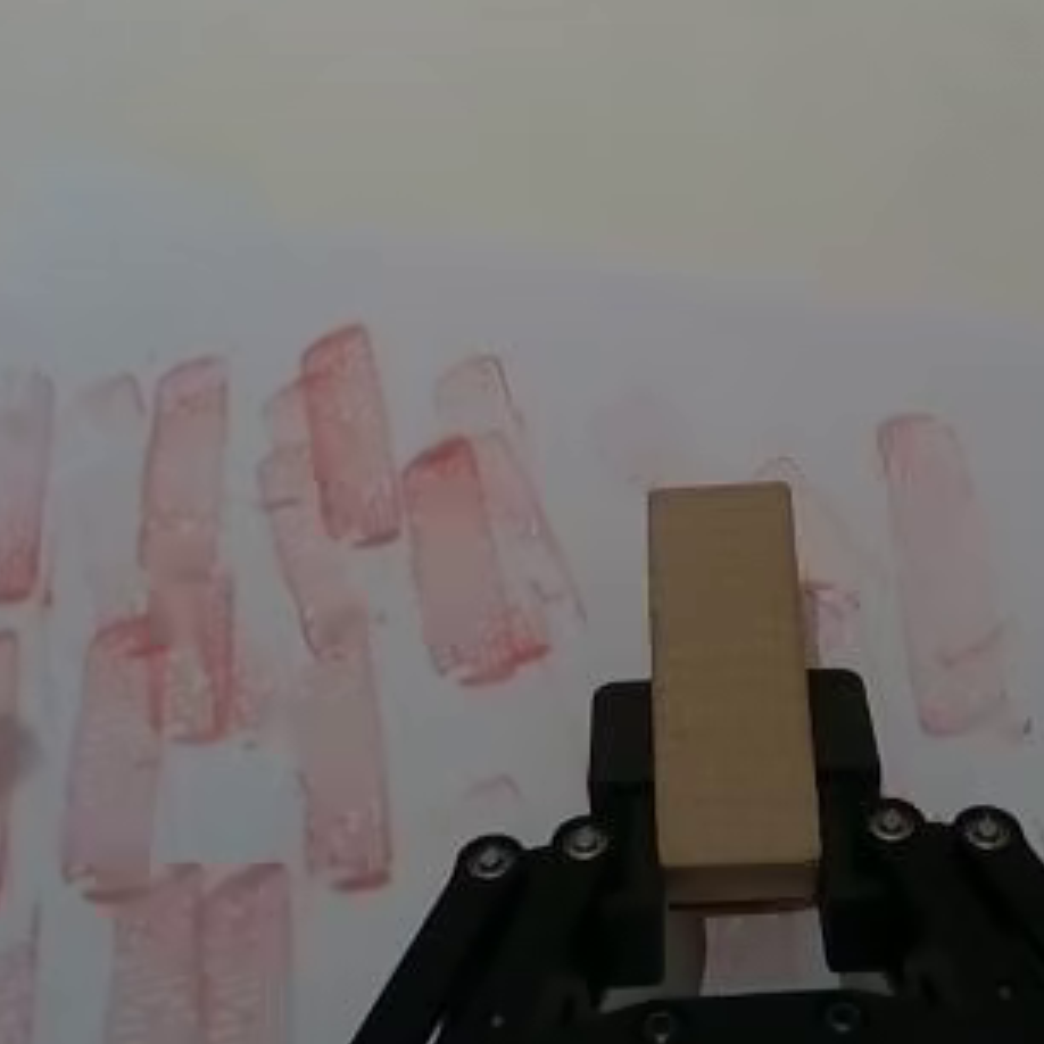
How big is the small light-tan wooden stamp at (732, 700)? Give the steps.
Physical size ≈ 4.8 cm
Endpoints: (725, 487), (740, 907)
Size in the image = √((740 − 725)² + (907 − 487)²) = 420 px
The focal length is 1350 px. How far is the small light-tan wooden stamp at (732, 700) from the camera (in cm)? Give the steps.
Distance = focal length × physical size ÷ size in the image = 1350 × 4.8 ÷ 420 = 15.4 cm
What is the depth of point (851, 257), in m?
0.234
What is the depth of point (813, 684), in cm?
16.3
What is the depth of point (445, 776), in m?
0.194
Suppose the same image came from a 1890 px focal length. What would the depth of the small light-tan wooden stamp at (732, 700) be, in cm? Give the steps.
Distance = focal length × physical size ÷ size in the image = 1890 × 4.8 ÷ 420 = 21.6 cm
